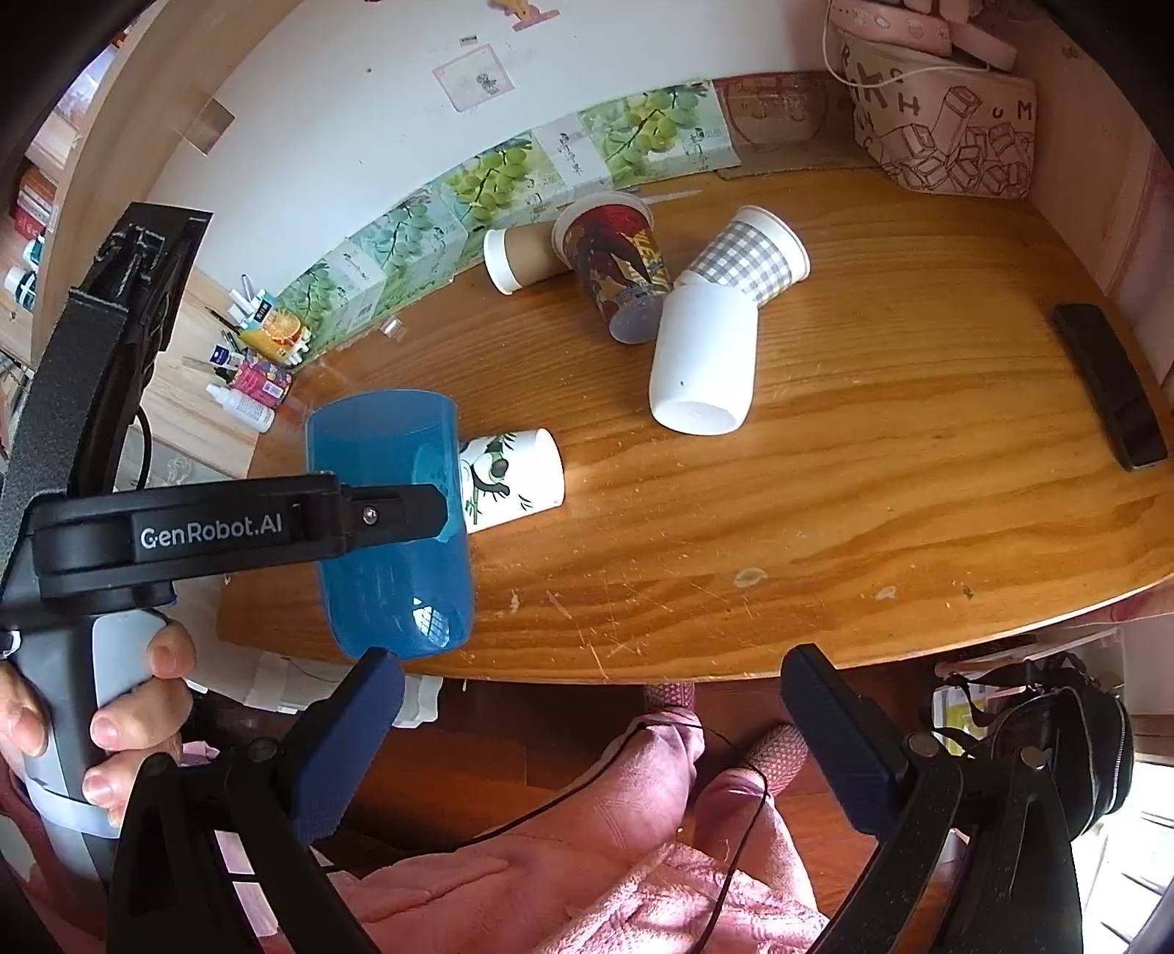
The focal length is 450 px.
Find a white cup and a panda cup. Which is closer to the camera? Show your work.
White cup: pixel (705, 368), depth ≈ 24.5 cm
Panda cup: pixel (514, 478), depth ≈ 27.4 cm
Comparison: 24.5 < 27.4
Answer: white cup
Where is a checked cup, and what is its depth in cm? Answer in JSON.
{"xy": [749, 257], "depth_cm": 25.4}
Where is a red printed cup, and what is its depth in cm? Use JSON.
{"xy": [617, 265], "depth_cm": 28.6}
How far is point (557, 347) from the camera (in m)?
0.368
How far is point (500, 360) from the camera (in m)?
0.391
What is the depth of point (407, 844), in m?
1.069
